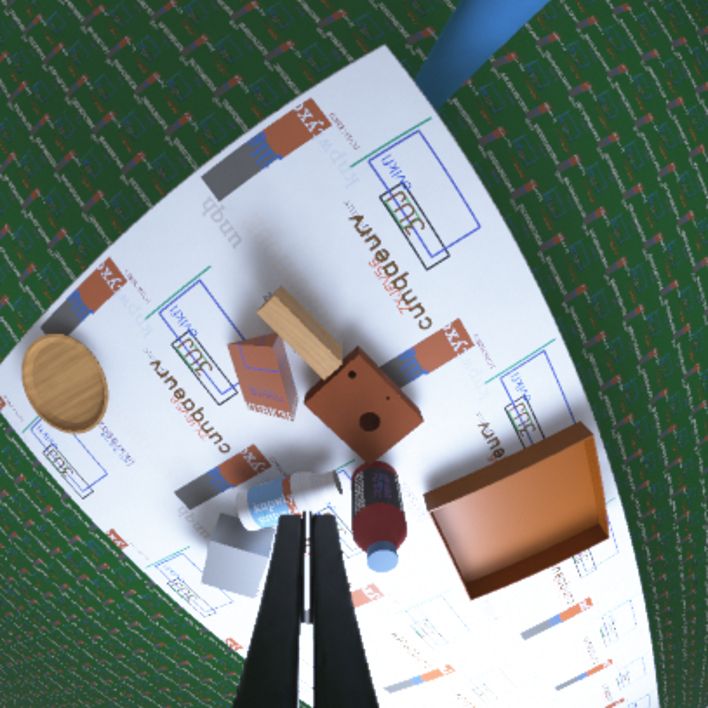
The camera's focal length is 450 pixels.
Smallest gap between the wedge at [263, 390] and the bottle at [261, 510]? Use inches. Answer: 3.1 in
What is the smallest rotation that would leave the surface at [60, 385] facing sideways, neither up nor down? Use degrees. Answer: 90°
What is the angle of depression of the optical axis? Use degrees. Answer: 72°
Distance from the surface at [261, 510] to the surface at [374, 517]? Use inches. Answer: 5.4 in
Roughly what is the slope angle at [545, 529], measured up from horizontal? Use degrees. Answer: 0°
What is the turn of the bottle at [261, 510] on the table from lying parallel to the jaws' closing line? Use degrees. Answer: 24°
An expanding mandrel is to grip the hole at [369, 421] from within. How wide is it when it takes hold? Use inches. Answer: 0.9 in
